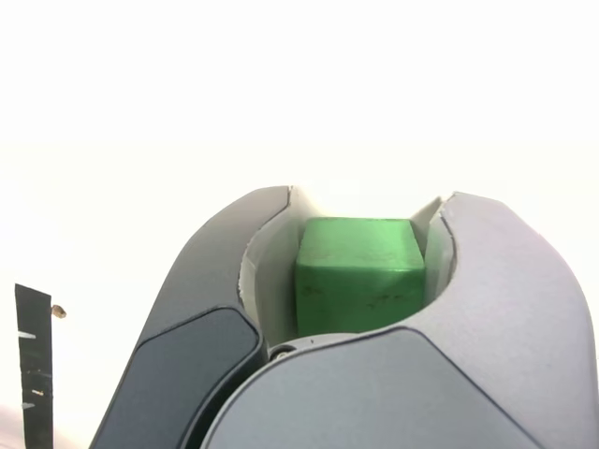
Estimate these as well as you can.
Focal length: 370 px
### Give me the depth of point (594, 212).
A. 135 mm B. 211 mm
A

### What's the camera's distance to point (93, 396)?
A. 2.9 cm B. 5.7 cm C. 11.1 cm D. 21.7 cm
D

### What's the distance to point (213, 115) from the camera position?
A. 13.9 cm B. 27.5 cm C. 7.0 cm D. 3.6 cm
A

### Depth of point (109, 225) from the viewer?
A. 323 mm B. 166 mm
B

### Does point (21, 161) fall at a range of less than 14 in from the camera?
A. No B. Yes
B

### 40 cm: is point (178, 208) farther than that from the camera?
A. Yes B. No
B

